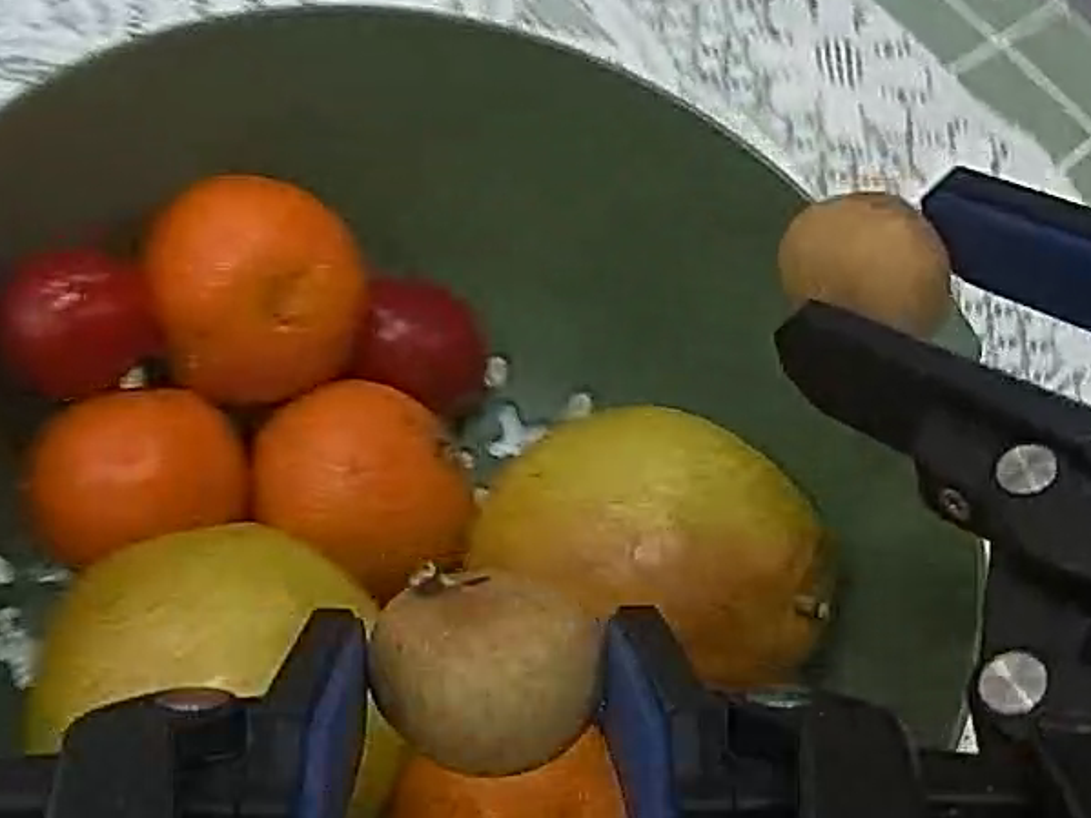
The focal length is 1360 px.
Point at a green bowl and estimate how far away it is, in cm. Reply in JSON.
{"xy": [607, 232], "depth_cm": 28.5}
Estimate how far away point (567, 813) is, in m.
0.216
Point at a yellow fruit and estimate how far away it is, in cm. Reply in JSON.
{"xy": [669, 512], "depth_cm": 23.6}
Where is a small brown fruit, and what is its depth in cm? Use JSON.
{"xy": [476, 660], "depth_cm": 14.2}
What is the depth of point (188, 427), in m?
0.245
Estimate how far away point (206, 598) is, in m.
0.205
